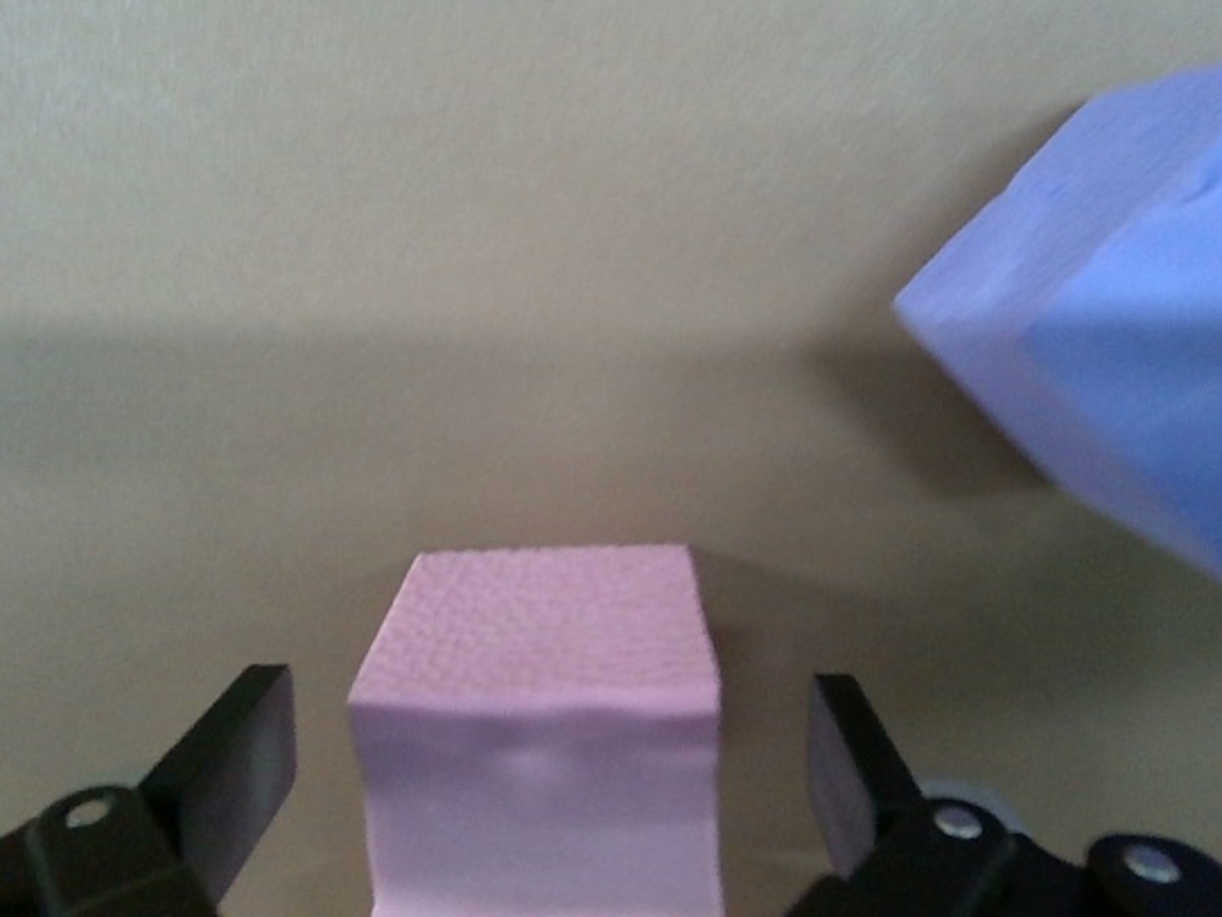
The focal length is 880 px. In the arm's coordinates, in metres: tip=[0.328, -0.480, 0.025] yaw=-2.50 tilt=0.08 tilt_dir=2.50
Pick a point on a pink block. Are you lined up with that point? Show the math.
Pink block: pixel (545, 726)
Going straight down, the gripper lands at: (552, 715)
Gap right in the image ≈ 0.001 m
Gap up in the image ≈ 0.016 m
Image right, in the arm's axes = (cos(yaw), sin(yaw)) = (cos(-2.50), sin(-2.50)) = (-0.801, -0.598)
Image up, in the arm's axes = (-sin(yaw), cos(yaw)) = (0.598, -0.801)
Move = gap right · image right + gap up · image up = 0.001 · (-0.801, -0.598) + 0.016 · (0.598, -0.801) = (0.009, -0.013) m
Target = tip + move = (0.328, -0.480) + (0.009, -0.013) = (0.337, -0.493) m
Distance to move = √(0.009² + (-0.013)²) = 0.016 m
Lined up (within 0.02 m)? 0.016 < 0.02, so yes
